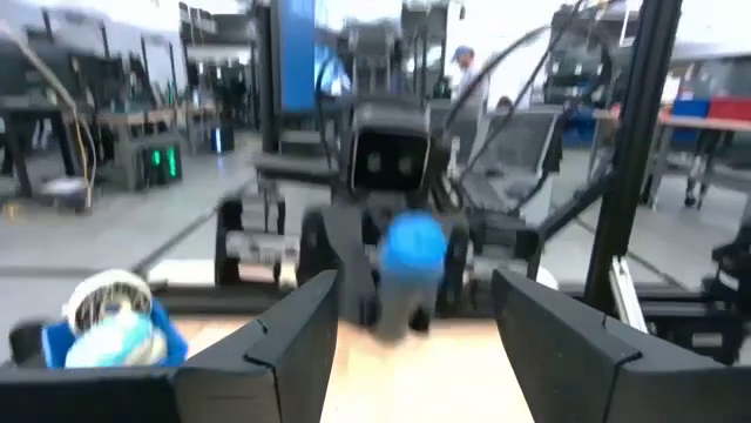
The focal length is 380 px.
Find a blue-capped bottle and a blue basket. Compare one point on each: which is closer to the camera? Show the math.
Blue-capped bottle: at (415, 244), depth ≈ 10.2 cm
Blue basket: at (59, 338), depth ≈ 41.8 cm
Compare the depths: 10.2 < 41.8
Closer: blue-capped bottle
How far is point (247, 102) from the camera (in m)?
5.39
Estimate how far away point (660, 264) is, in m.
2.68
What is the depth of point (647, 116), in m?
0.48
